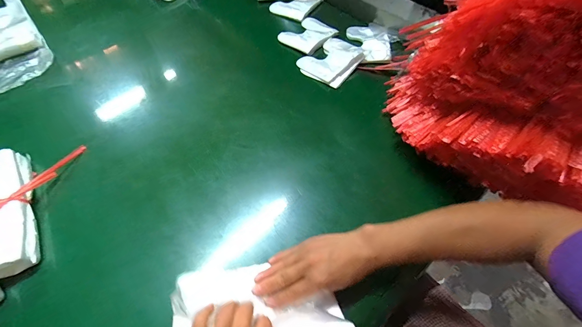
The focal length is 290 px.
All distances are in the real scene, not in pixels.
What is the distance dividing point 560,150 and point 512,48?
120 mm

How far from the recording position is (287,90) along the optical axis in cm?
60.0

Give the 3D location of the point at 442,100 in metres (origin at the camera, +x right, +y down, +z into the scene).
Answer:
(0.219, -0.092, 0.416)

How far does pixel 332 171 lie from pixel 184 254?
270 mm

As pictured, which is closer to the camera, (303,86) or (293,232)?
(293,232)

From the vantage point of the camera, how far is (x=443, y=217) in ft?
1.108

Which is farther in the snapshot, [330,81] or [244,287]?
[330,81]

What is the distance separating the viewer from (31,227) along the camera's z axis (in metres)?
0.420

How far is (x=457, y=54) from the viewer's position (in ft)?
1.181

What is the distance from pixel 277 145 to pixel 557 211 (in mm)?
384

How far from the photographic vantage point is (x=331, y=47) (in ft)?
2.122

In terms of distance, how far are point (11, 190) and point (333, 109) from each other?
0.550m

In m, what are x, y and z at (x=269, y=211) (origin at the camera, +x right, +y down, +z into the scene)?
(-0.033, 0.075, 0.447)

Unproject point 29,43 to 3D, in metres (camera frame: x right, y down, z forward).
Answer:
(-0.587, -0.268, 0.643)

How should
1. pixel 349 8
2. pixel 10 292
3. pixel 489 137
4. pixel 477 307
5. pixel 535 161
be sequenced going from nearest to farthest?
pixel 535 161 < pixel 489 137 < pixel 10 292 < pixel 349 8 < pixel 477 307

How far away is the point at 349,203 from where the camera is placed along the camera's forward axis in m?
0.468

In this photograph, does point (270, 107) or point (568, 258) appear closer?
point (568, 258)

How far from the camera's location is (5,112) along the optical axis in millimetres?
558

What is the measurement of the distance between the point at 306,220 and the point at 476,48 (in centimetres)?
31.3

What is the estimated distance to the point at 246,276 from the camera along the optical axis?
0.386m

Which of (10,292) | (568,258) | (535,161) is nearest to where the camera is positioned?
(568,258)

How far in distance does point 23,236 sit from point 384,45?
725 mm

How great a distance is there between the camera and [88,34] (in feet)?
2.222
